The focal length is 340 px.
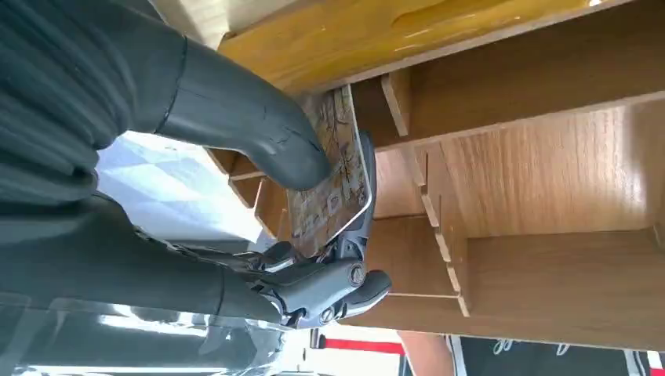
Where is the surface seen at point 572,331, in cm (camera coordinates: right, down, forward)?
(14.2, 8.4, 20.0)

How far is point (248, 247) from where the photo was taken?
11.099 feet

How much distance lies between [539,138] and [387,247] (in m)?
0.117

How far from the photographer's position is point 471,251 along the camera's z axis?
0.798ft

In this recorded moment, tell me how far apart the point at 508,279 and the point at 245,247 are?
3.351 metres

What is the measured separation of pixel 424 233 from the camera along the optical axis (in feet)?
0.781

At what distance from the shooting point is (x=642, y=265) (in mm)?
200

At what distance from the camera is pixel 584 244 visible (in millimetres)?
218

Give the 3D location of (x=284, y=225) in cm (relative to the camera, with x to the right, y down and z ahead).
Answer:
(-2.9, 2.1, 20.4)

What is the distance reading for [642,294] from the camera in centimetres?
19.5

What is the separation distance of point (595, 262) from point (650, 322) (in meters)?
0.038

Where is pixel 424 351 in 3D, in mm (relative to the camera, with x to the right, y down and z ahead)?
(211, 371, 776)

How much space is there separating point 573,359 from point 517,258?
28.73 inches

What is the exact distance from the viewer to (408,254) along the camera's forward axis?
0.234 metres

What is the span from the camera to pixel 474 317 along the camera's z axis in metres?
0.222

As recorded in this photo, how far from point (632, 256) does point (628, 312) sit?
3.4 cm

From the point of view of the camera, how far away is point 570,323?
0.202 meters

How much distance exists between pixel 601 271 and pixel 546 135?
0.331 feet
